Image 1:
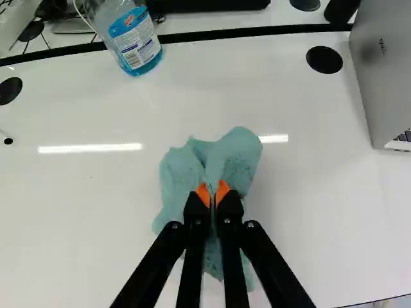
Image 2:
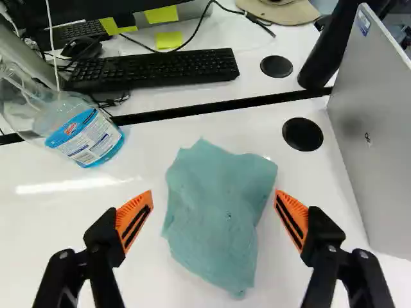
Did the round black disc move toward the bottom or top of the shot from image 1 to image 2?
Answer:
bottom
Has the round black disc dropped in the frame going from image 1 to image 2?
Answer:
yes
